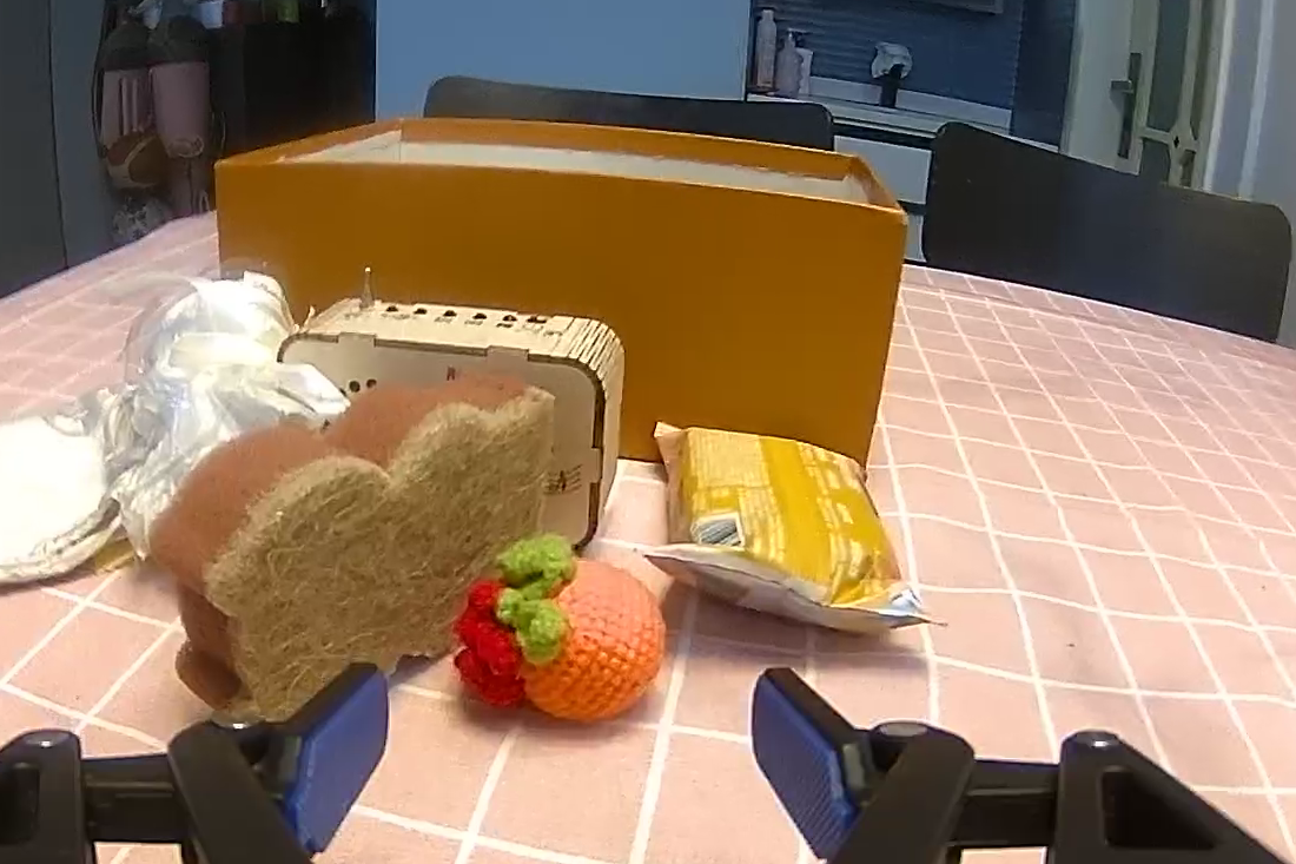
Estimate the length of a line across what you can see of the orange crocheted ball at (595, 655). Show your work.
Real span ≈ 4.0 cm
Opposite edges: (567, 719), (632, 576)
Span in pixels = √((632 − 567)² + (719 − 576)²) = 157 px
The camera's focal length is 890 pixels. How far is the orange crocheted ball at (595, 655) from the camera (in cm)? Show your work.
Distance from the camera = focal length × real span / span in pixels = 890 × 4.0 / 157 = 22.7 cm
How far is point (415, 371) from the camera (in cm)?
28.4
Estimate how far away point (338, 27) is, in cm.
329.1
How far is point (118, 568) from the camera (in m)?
0.283
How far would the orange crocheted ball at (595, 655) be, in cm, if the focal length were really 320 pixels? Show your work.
Distance from the camera = focal length × real span / span in pixels = 320 × 4.0 / 157 = 8.2 cm
